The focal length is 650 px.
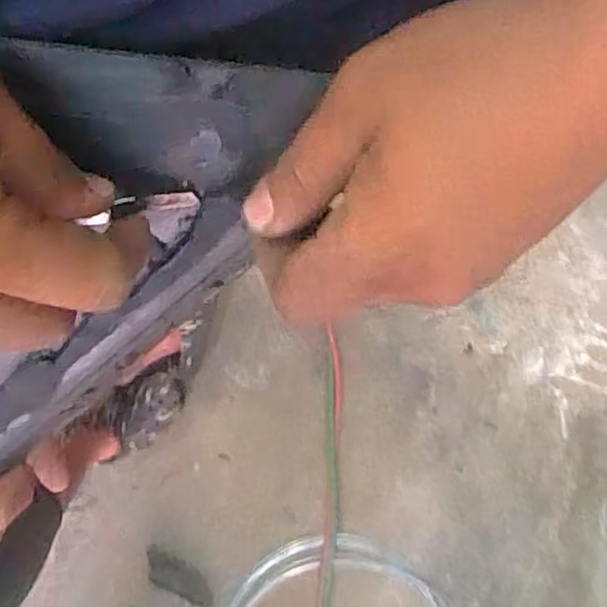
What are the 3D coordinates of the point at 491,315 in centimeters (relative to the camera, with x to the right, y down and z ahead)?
(39.6, 1.3, 140.3)

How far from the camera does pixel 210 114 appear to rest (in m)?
0.235

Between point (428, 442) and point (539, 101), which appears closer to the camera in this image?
point (539, 101)

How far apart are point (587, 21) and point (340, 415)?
4.054ft

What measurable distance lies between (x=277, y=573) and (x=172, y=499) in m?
0.252

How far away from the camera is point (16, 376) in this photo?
31.8 centimetres

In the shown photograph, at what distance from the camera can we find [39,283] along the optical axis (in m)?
0.196

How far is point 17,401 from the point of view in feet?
1.068

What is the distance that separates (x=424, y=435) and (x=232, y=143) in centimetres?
122.2

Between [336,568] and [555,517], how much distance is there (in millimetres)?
452

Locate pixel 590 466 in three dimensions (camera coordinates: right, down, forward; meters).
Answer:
(0.582, 0.314, 1.406)

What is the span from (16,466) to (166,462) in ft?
3.342

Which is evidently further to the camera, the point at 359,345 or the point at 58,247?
the point at 359,345

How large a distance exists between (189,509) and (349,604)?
368mm

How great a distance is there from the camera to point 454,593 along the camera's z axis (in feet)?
4.656

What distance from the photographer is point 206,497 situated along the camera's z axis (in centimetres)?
136.9

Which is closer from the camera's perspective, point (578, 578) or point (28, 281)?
point (28, 281)

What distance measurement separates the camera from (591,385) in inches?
55.18

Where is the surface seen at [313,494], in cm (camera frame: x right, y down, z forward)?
(1.9, 35.9, 137.7)

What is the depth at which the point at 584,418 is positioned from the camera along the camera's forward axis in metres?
1.406

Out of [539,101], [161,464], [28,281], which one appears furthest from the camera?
[161,464]

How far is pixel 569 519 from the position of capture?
1410 mm

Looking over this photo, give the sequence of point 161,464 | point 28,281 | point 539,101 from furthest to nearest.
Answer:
1. point 161,464
2. point 28,281
3. point 539,101
